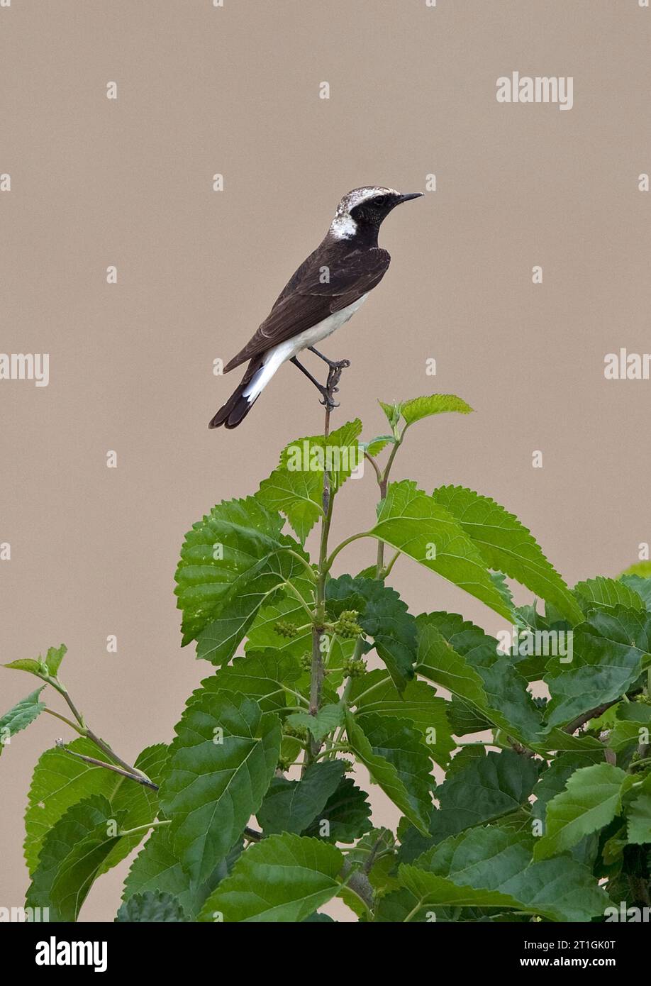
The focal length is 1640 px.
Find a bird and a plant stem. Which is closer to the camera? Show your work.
Bird: pixel (317, 298), depth ≈ 89.1 cm
Plant stem: pixel (323, 578), depth ≈ 66.4 cm
Depths: 66.4 < 89.1
Answer: plant stem
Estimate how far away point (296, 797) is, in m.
0.656
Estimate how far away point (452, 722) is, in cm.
70.3
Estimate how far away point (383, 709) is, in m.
0.683
